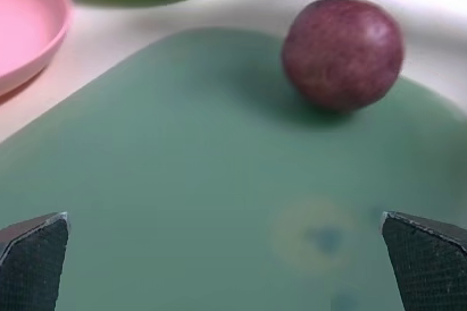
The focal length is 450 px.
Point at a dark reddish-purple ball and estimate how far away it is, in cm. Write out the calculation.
Location: (342, 53)
Edges: (290, 27), (395, 80)
Apparent span = √((395 - 290)² + (80 - 27)²) = 118 px
Real span ≈ 6.1 cm
Distance = focal length · real span / apparent span = 450 · 6.1 / 118 = 23.3 cm
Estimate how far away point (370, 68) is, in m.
0.22
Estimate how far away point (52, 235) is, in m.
0.09
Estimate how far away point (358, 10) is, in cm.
22.2
